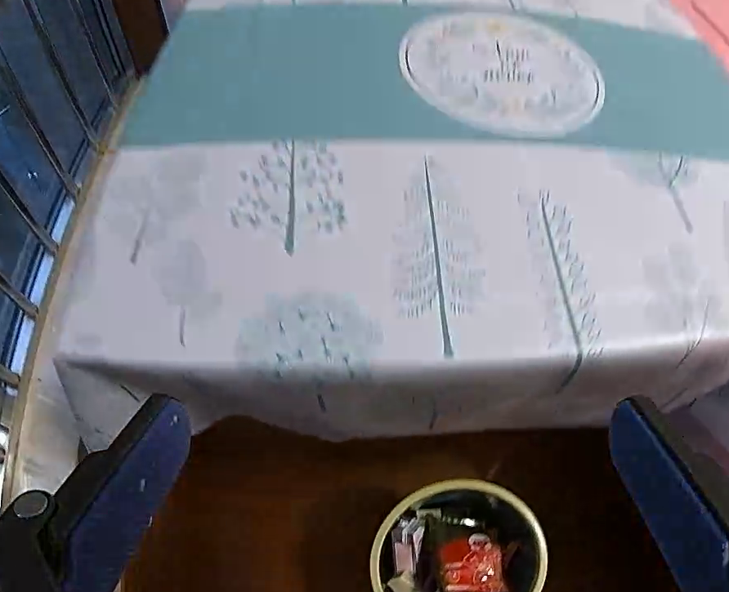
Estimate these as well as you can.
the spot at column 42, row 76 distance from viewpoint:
25 in
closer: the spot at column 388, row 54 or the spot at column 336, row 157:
The spot at column 336, row 157
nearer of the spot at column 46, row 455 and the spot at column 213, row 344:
The spot at column 213, row 344
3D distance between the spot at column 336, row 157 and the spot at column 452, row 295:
6 in
